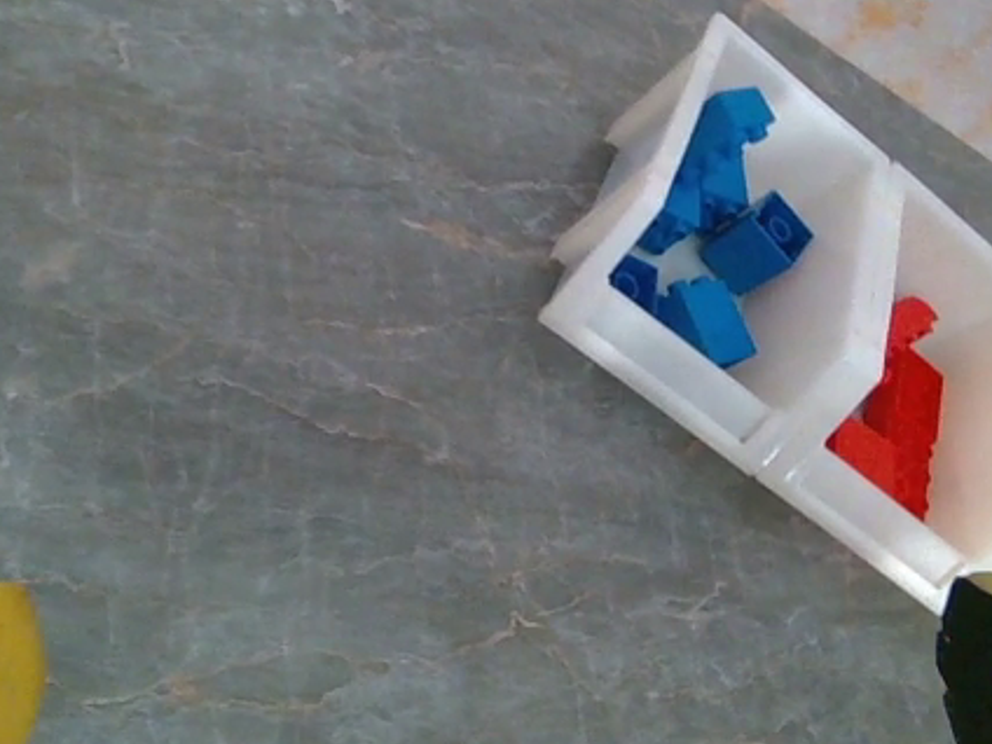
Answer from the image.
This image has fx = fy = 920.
Would you say the tray at (672, 389) is less than 50 cm from the gripper's fingertips?
Yes

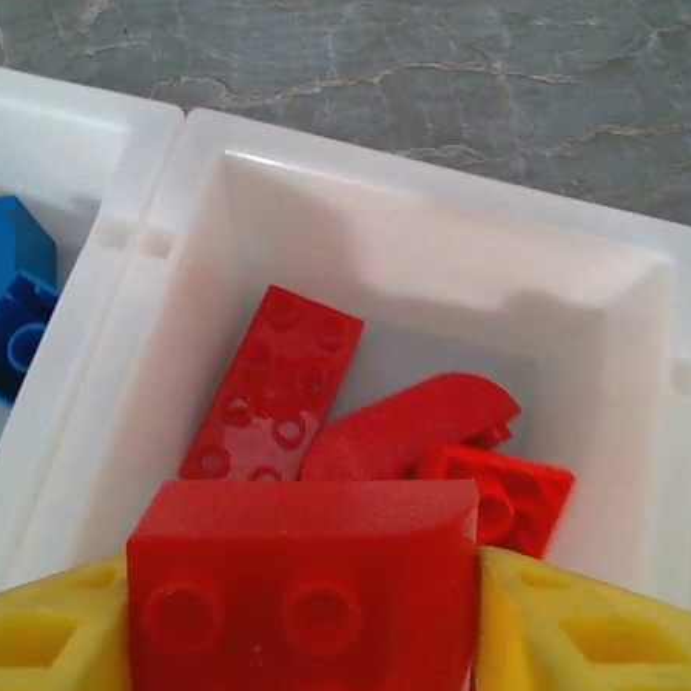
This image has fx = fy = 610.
Would you say the red brick at (304, 582) is less than 0.9 cm from the gripper's fingertips?
No

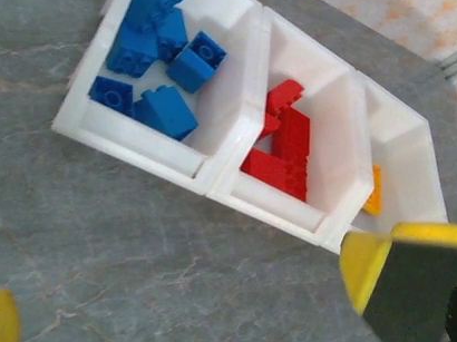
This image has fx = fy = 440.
Would you say the tray at (208, 172) is less than 30 cm from the gripper's fingertips?
Yes

